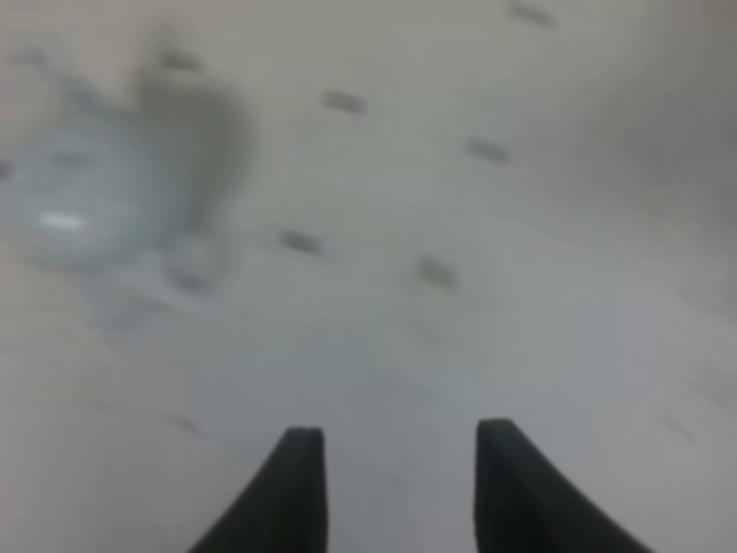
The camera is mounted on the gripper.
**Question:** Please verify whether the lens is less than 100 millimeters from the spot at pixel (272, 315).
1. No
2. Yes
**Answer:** 1

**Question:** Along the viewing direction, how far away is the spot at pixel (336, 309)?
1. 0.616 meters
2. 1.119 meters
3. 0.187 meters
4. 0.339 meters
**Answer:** 4

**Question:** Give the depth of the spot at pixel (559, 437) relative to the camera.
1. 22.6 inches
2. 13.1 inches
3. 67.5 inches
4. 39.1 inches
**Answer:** 2

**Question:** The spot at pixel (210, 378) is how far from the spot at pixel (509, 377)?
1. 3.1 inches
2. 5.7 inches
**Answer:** 2

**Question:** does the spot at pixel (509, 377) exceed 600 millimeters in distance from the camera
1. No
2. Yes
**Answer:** 1

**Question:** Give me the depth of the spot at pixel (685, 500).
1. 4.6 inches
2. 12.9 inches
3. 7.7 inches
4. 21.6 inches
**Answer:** 2

